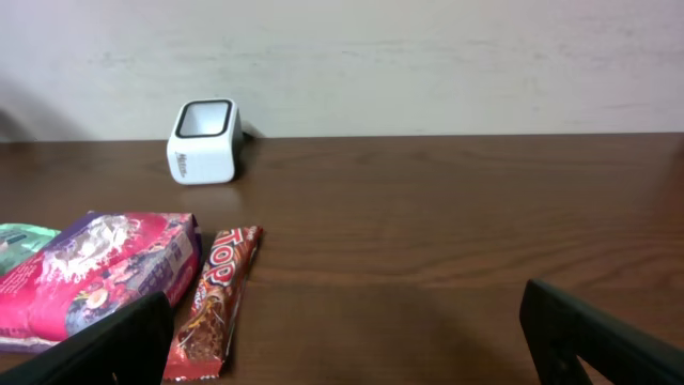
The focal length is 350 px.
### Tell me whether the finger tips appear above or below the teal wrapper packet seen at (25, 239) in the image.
below

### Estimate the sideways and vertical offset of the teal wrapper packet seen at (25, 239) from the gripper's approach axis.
30.4 cm to the left, 10.8 cm down

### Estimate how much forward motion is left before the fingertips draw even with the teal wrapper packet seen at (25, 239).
about 20.8 cm

